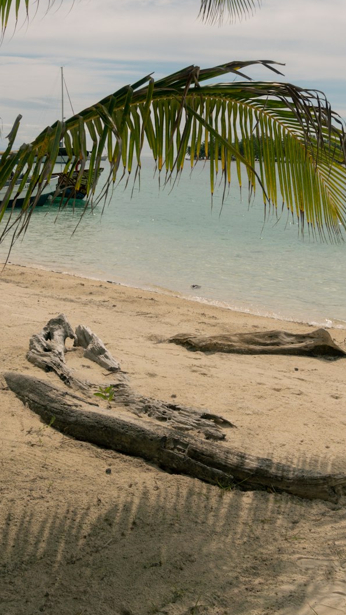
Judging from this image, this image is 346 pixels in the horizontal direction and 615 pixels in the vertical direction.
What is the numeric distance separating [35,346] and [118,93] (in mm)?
3242

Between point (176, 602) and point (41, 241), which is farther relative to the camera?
point (41, 241)

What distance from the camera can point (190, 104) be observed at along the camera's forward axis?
271 cm

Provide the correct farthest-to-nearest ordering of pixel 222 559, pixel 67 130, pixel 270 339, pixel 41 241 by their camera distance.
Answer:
pixel 41 241
pixel 270 339
pixel 222 559
pixel 67 130

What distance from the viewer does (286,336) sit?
298 inches

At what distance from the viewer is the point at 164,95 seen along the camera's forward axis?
2551 millimetres

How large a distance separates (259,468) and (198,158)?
182 centimetres

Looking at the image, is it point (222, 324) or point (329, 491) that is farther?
point (222, 324)

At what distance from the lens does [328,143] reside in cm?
306

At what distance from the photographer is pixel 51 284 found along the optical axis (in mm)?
10879

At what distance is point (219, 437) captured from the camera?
4101mm

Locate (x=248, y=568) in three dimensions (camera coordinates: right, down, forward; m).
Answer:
(0.34, 1.16, 2.93)

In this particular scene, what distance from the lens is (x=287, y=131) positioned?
2.96m

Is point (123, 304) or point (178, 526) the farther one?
point (123, 304)

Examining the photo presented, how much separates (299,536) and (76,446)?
55.4 inches

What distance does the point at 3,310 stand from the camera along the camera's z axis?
24.2ft

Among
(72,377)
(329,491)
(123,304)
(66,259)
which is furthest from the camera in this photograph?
(66,259)

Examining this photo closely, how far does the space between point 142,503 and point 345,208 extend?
6.19 feet

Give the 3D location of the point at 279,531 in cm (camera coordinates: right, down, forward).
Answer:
(53, 110, 322)

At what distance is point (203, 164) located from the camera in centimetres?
325

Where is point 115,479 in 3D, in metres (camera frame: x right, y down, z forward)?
(-0.32, 0.94, 3.55)

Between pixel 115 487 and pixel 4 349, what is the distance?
90.8 inches

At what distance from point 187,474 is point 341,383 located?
3045 mm
